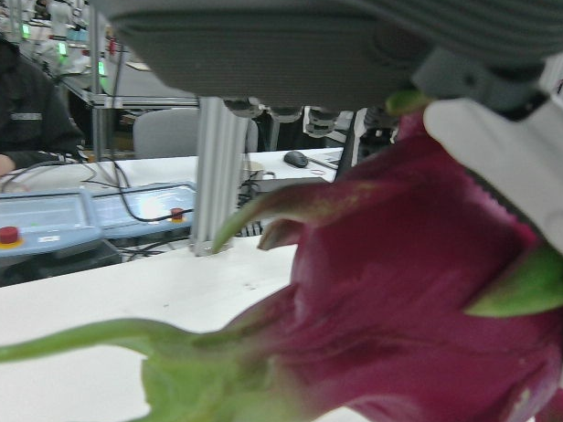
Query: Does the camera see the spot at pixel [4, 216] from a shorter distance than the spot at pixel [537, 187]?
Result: No
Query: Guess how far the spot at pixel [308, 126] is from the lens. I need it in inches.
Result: 6.9 inches
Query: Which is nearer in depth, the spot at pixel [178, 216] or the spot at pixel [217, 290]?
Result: The spot at pixel [217, 290]
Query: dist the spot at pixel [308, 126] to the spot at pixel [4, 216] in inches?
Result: 26.4 inches
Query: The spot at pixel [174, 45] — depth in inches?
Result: 3.2 inches
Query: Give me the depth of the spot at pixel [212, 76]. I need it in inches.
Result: 3.5 inches
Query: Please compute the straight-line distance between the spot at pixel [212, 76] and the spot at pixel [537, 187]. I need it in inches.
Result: 2.6 inches
